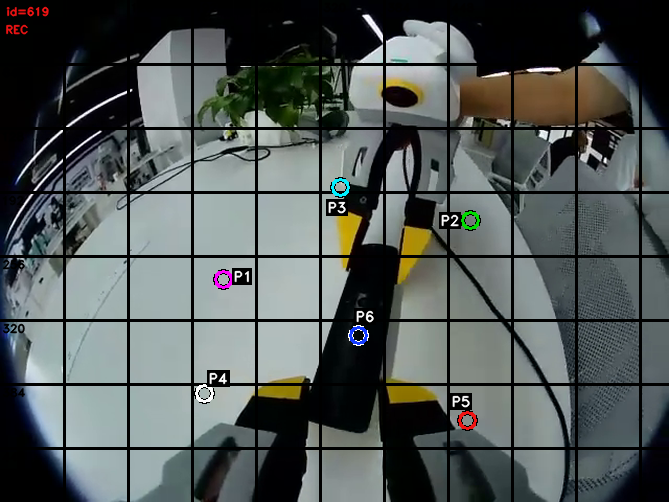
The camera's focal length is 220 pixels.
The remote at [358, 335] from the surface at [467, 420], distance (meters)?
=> 0.102 metres
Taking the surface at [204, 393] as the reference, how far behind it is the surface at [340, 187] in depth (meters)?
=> 0.208 metres
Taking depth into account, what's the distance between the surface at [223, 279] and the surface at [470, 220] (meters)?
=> 0.312 metres
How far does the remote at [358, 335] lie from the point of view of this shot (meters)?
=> 0.137 metres
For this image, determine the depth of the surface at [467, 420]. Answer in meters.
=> 0.108 metres
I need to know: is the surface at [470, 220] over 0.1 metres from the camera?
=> yes
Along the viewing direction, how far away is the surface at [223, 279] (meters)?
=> 0.203 metres
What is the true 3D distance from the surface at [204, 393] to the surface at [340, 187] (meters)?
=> 0.321 metres
